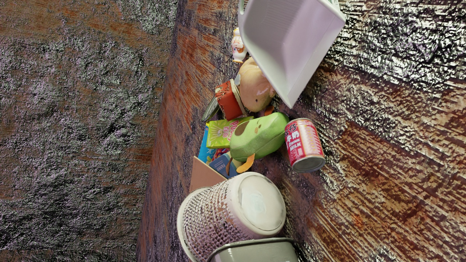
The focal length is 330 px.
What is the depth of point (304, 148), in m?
0.631
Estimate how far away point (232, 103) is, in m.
0.969
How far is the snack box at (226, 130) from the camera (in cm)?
98.3
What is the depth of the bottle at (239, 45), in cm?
107.5
